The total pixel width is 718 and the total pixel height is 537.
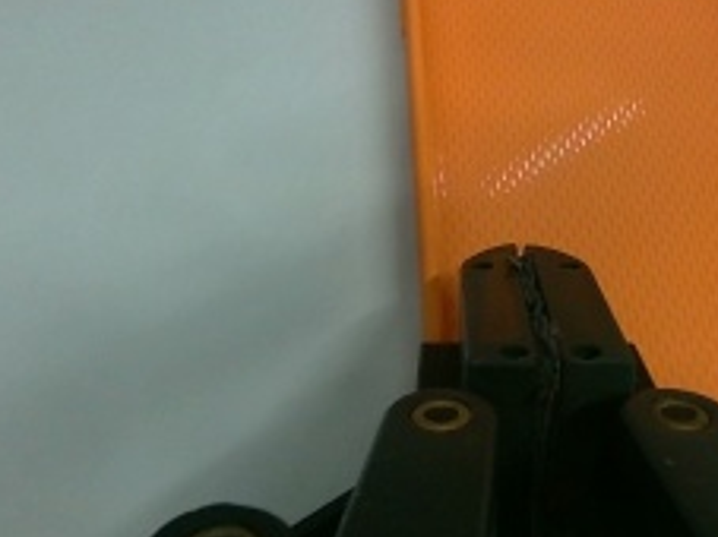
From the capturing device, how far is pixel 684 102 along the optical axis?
0.120 metres

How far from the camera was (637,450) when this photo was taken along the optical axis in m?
0.060

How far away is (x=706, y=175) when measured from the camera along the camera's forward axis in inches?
4.42

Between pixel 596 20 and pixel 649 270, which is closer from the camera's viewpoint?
pixel 649 270

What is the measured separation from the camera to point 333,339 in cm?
11.1

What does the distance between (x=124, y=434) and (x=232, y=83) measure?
0.066m

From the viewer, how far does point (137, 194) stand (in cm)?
12.4

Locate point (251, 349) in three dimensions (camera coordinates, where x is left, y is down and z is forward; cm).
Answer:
(1.6, 1.3, 11.1)

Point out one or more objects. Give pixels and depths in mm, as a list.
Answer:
- case (640,143): 116 mm

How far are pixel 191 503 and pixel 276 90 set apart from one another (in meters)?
0.075

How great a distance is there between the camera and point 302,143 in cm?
12.7

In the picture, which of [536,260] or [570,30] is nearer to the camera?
[536,260]

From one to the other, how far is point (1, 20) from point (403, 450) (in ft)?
0.412

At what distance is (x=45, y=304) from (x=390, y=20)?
0.266ft

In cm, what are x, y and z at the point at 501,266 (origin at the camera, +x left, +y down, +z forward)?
(-1.9, 0.0, 9.2)

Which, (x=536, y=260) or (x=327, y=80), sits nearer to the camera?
(x=536, y=260)

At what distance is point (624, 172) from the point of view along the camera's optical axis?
11.3 centimetres

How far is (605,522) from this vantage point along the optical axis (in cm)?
6.8
